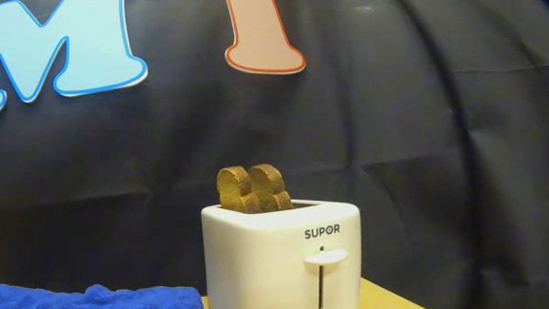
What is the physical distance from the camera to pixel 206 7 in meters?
0.51

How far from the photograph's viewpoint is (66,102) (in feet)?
1.25

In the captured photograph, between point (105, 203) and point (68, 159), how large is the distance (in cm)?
9.3

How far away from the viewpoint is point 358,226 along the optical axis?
263 mm

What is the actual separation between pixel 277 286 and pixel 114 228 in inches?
11.24

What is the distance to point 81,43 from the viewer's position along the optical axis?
1.322 ft

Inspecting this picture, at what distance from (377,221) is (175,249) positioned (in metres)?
0.36

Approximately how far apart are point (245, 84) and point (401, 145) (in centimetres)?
29.7

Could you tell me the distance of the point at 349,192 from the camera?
1.802 feet

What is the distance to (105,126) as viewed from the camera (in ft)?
1.31

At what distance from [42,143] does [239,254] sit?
0.34 m

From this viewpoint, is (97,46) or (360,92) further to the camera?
(360,92)

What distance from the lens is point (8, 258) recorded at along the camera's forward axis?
32.0 cm

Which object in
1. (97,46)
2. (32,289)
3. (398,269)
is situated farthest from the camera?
(398,269)

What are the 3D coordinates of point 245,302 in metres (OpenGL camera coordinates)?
(-0.017, -0.135, -0.231)

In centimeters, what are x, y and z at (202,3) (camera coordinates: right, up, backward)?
(-9.5, 31.8, -50.7)

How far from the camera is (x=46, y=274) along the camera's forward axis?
0.34m

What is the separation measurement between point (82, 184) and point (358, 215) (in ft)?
1.18

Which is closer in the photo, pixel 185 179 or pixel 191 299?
pixel 191 299

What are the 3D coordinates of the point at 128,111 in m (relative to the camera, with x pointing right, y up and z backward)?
(-0.201, 0.078, -0.416)

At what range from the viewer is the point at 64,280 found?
34.9 cm

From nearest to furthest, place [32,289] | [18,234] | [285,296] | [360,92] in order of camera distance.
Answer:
[285,296] → [32,289] → [18,234] → [360,92]

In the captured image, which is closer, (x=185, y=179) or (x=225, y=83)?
(x=185, y=179)
